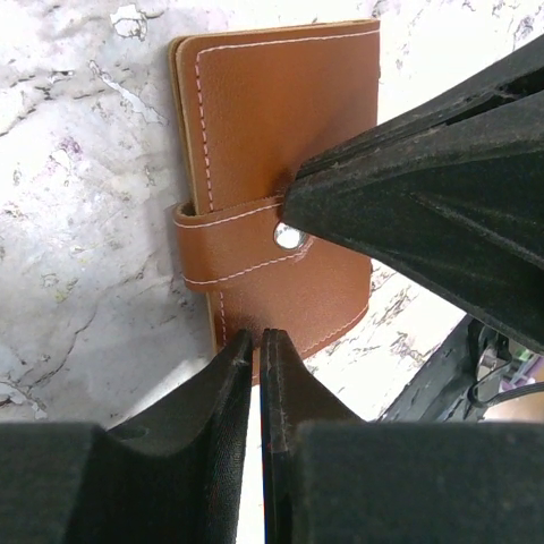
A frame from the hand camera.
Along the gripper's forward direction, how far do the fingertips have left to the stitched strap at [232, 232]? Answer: Approximately 1.3cm.
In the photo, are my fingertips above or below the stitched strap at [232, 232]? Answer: Below.
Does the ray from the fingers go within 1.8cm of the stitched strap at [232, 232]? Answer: Nope.
